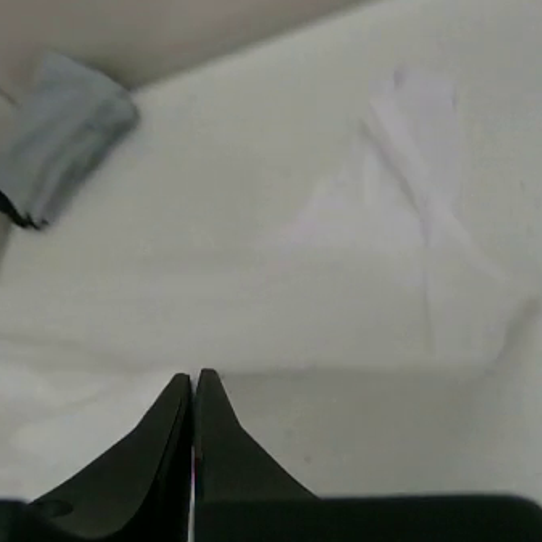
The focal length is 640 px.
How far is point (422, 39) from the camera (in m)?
0.567
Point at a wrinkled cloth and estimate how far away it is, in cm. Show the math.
Location: (76, 113)
Endpoints: (19, 225), (99, 73)
Apparent span = √((99 − 19)² + (225 − 73)²) = 172 px
True span ≈ 22.4 cm
Depth = focal length × true span / apparent span = 640 × 22.4 / 172 = 83.3 cm
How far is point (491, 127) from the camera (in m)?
0.495
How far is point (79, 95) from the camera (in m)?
0.812
